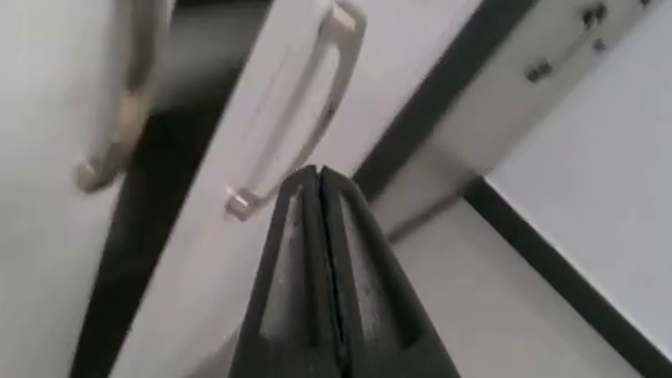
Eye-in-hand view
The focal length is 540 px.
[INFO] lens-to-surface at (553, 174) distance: 121 centimeters
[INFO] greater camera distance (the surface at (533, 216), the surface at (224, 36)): the surface at (533, 216)
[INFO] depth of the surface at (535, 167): 123 centimeters
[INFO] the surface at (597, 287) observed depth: 123 centimeters
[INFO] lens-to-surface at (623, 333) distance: 123 centimeters
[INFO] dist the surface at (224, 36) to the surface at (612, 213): 114 centimeters
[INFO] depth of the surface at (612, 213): 116 centimeters
